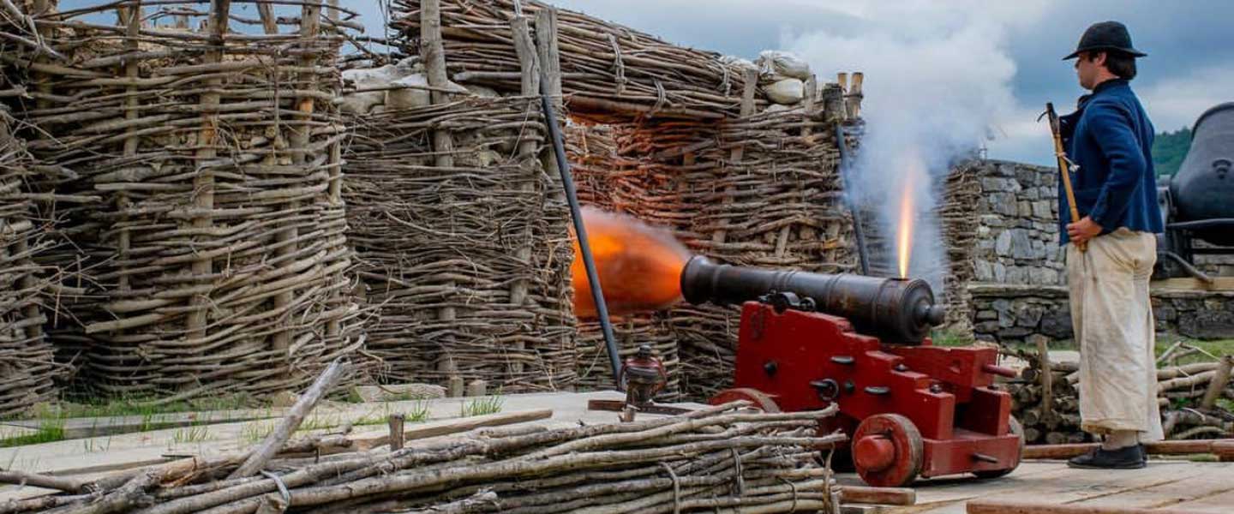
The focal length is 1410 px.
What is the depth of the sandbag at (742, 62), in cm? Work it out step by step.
Edges: (719, 59), (759, 68)
True span ~ 31.4 cm
Span in the image = sqrt((759 - 719)**2 + (68 - 59)**2) = 41 px
Distance from the camera = focal length * true span / span in the image = 1410 * 31.4 / 41 = 1079.9 cm
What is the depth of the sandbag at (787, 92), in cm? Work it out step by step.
Edges: (764, 89), (805, 89)
True span ~ 31.7 cm
Span in the image = 805 - 764 = 41 px
Distance from the camera = focal length * true span / span in the image = 1410 * 31.7 / 41 = 1090.2 cm
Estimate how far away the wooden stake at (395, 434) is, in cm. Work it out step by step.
Edges: (396, 413), (397, 450)
True span ~ 10.4 cm
Span in the image = sqrt((397 - 396)**2 + (450 - 413)**2) = 37 px
Distance from the camera = focal length * true span / span in the image = 1410 * 10.4 / 37 = 396.3 cm
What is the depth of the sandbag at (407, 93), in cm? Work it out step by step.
Edges: (384, 99), (430, 99)
True span ~ 26.8 cm
Span in the image = 430 - 384 = 46 px
Distance from the camera = focal length * true span / span in the image = 1410 * 26.8 / 46 = 821.5 cm
